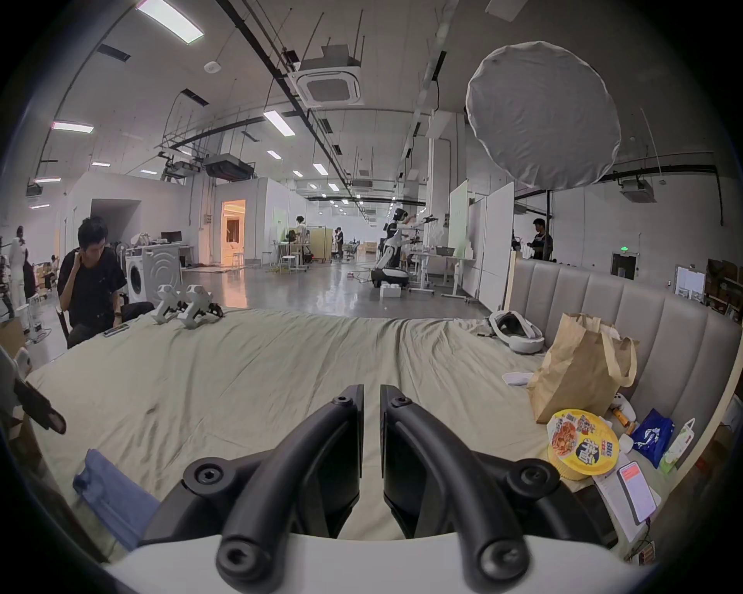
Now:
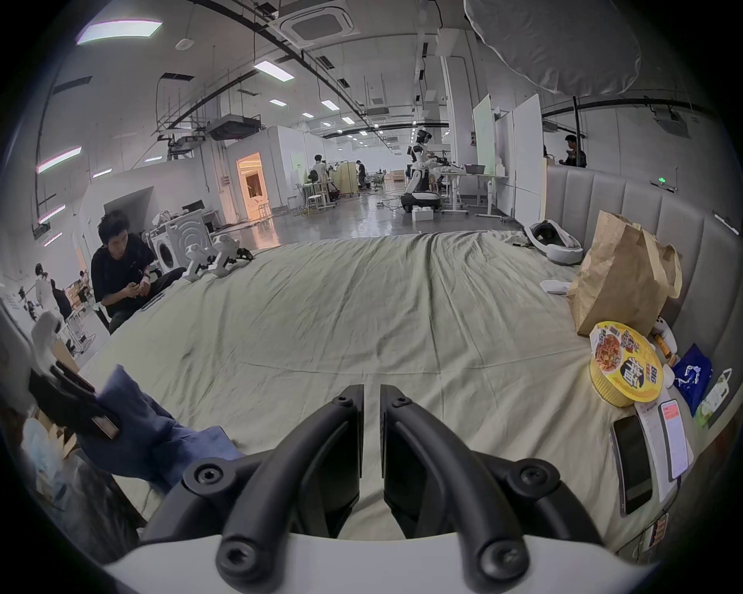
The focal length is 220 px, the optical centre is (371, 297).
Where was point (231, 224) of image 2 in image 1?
[203, 265]
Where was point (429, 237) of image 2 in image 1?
[399, 324]
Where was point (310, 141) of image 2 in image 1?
[295, 200]
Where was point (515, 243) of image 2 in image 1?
[480, 333]
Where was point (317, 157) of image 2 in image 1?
[299, 218]
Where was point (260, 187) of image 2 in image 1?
[238, 234]
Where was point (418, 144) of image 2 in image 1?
[394, 221]
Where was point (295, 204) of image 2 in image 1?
[269, 260]
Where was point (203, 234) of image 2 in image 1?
[175, 269]
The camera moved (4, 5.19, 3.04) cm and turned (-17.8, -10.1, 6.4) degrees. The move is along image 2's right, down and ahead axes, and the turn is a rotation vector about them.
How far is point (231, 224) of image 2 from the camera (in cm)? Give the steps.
Same point in image 1: (203, 265)
Lens distortion: too large to triangulate
Depth by eye ≈ 607.5 cm
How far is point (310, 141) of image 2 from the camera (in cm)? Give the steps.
Same point in image 1: (295, 200)
Lens distortion: too large to triangulate
Depth by eye ≈ 583.9 cm
